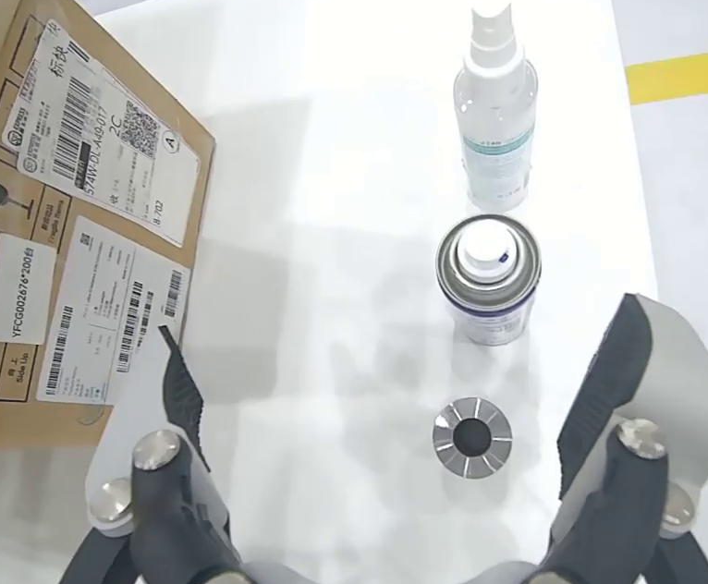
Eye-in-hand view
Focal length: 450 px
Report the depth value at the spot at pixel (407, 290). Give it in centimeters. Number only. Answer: 29.5
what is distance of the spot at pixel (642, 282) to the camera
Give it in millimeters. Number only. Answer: 245
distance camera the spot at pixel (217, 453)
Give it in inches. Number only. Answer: 12.3
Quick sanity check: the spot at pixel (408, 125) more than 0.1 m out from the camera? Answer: yes
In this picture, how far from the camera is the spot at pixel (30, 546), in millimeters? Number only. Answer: 341
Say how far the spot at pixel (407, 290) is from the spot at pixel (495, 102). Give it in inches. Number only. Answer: 5.4
